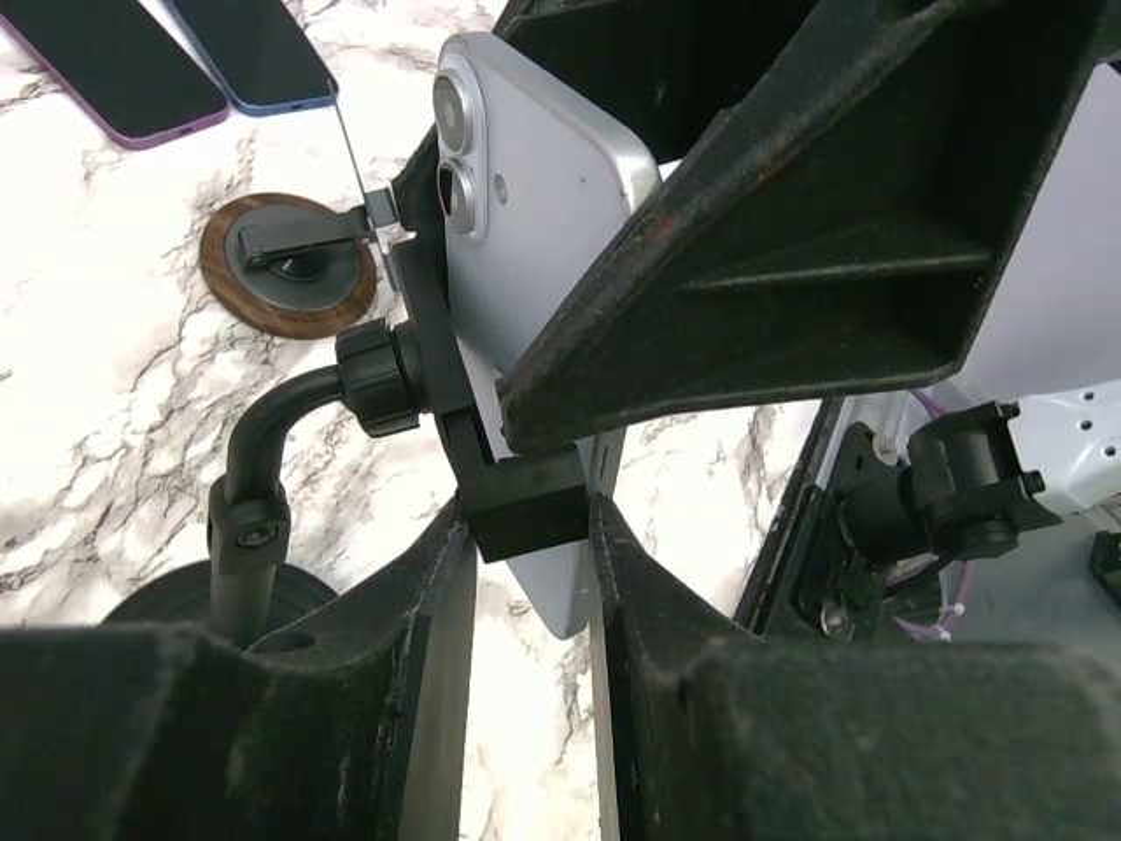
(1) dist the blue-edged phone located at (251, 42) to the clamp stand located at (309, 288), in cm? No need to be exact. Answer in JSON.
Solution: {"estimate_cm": 18}
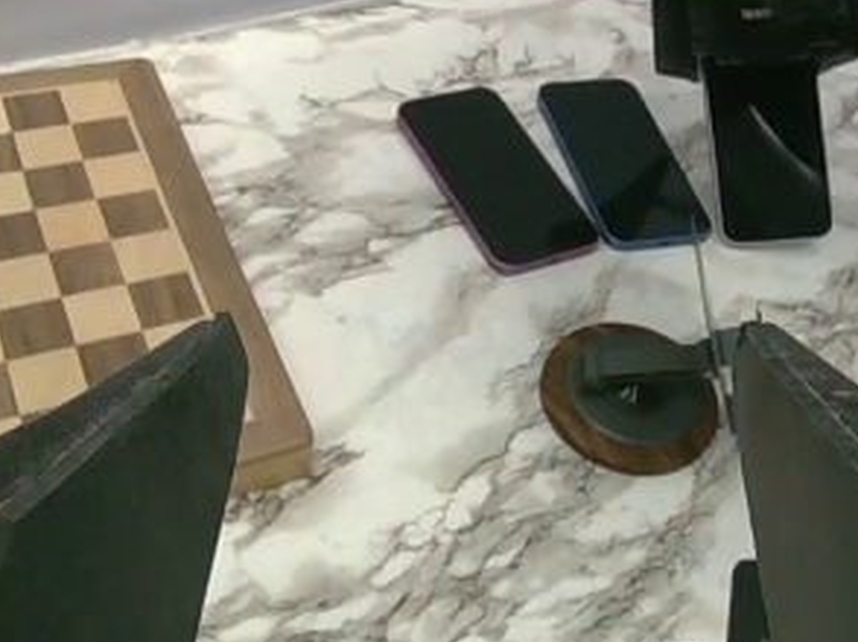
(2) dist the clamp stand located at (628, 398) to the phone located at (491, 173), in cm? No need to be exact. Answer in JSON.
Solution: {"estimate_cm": 18}
